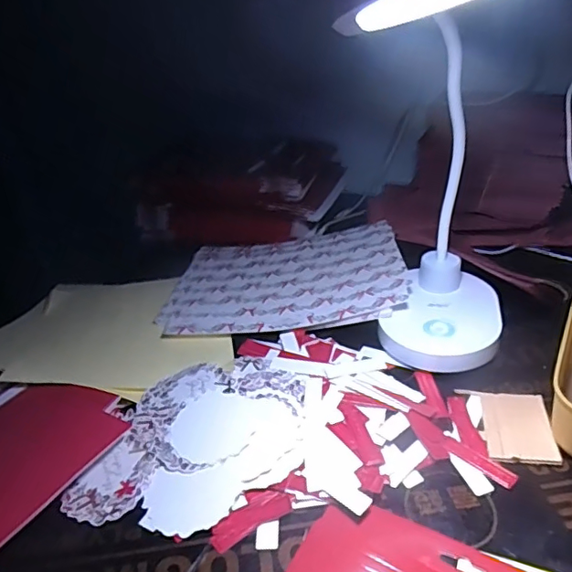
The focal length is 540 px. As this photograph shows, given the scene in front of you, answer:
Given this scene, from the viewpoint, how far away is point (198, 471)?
421 mm

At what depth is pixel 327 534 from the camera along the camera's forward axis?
364mm

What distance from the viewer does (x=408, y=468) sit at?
416 millimetres

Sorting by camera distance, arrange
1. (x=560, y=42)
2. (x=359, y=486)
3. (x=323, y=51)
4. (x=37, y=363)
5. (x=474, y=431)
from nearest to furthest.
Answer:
(x=359, y=486) → (x=474, y=431) → (x=37, y=363) → (x=560, y=42) → (x=323, y=51)

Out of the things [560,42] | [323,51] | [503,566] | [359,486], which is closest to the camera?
[503,566]

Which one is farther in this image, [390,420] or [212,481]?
[390,420]

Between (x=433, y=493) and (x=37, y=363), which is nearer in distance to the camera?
(x=433, y=493)

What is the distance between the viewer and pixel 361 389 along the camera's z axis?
19.21 inches

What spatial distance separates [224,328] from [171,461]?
0.595 feet

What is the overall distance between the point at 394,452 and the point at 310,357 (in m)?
0.137

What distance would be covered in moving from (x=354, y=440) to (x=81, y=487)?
0.217 metres

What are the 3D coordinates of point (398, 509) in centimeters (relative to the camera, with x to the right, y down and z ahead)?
(8.1, 16.0, 38.6)

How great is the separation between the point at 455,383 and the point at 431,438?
2.97 inches

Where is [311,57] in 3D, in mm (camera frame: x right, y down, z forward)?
(38, -346, 814)

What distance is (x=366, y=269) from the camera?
0.616 meters

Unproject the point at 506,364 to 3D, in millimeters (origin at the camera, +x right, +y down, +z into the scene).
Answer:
(208, 74, 507)

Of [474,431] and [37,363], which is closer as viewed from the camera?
[474,431]

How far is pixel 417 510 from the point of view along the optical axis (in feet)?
1.265

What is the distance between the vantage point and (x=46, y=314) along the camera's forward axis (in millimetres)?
640

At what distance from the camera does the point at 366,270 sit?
24.20 inches

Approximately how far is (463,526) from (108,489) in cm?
26.4

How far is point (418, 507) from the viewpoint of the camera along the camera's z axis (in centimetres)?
38.7

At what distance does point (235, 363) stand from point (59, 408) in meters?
0.165
